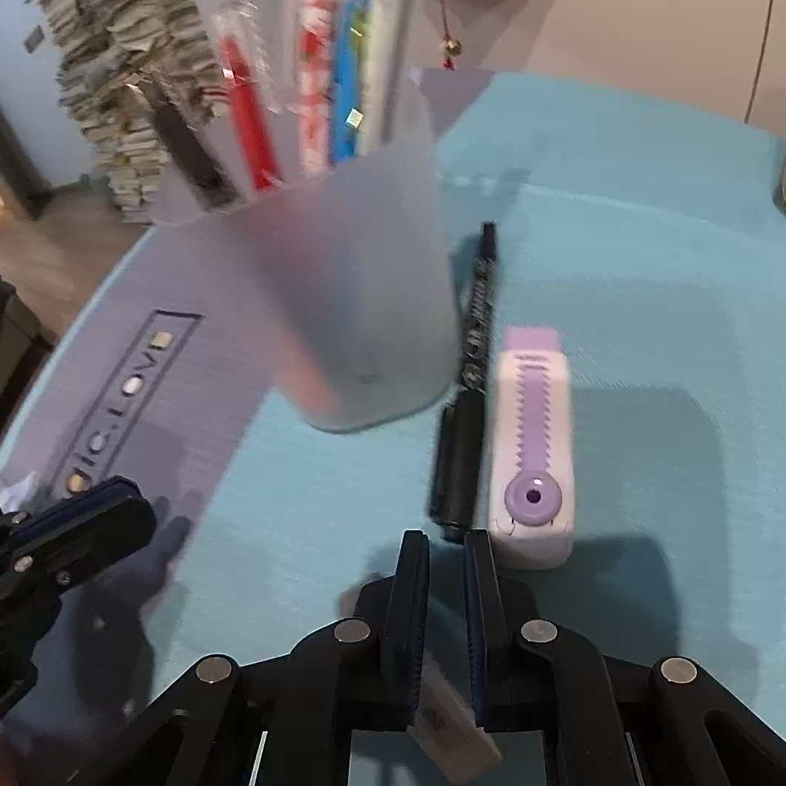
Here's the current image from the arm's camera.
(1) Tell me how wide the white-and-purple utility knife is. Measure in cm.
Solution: 2.4 cm.
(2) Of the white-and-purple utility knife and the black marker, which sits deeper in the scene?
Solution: The black marker.
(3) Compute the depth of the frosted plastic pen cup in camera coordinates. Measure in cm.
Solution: 10.1 cm.
